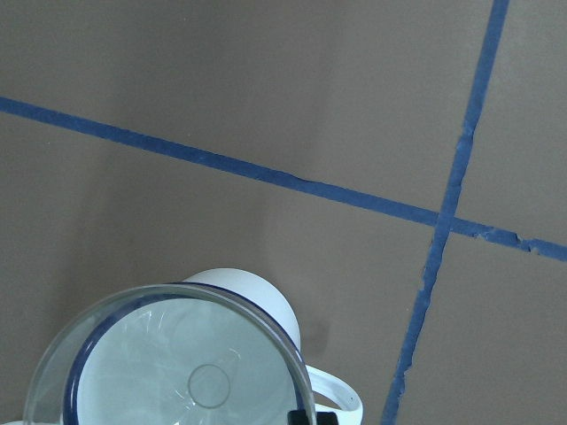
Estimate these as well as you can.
(1) distance camera the spot at column 512, row 352
Give it in centimetres. Round it.
Solution: That's 27 centimeters.
(2) distance camera the spot at column 296, row 353
Give it in centimetres. Round it.
Solution: That's 18 centimeters.
(3) distance camera the spot at column 368, row 343
Give it in centimetres. Round it.
Solution: That's 27 centimeters.
